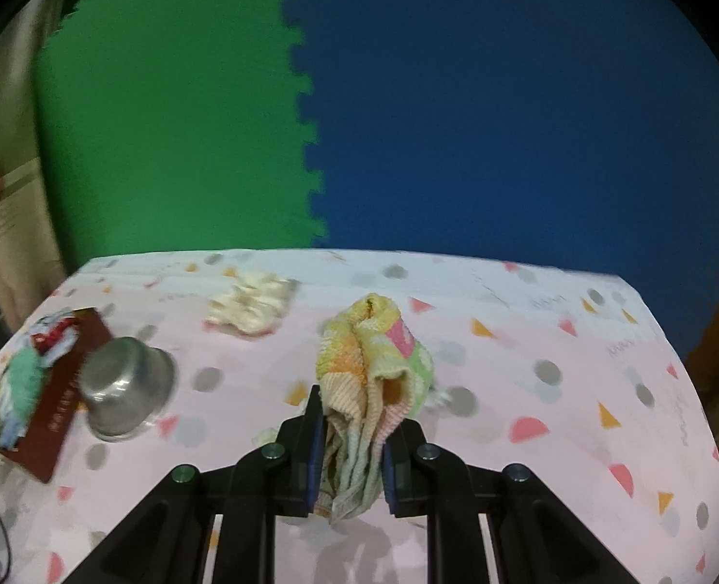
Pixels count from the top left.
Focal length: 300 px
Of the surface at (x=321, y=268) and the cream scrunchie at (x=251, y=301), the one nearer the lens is the cream scrunchie at (x=251, y=301).
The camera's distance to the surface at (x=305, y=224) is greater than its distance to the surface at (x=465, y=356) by 0.180 m.
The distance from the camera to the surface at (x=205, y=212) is 0.447 m.
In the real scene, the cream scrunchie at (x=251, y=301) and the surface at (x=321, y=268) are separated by 0.118 m, point to point.
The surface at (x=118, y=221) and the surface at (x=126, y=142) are 0.185 m apart.
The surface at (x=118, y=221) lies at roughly 0.481 m from the camera.
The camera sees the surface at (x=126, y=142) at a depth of 0.384 m.
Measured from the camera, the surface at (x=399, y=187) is 0.389 m away.
